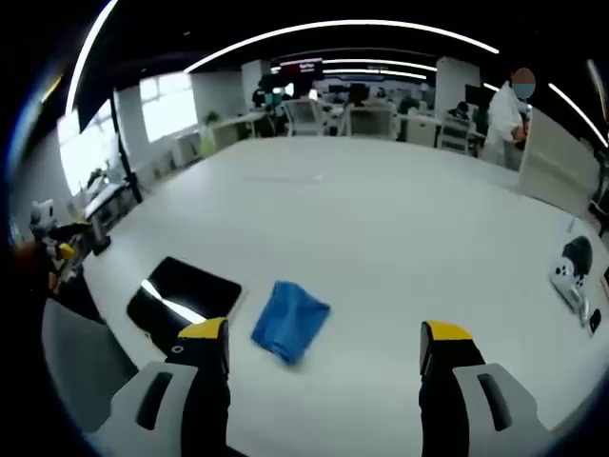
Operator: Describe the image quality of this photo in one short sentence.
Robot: The photo is slightly blurry, with wide-angle distortion and dark edges.
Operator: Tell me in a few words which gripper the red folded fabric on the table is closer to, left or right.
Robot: The left one, but the fabric is blue.
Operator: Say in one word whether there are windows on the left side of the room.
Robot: Yes
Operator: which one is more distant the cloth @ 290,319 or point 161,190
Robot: Point 161,190.
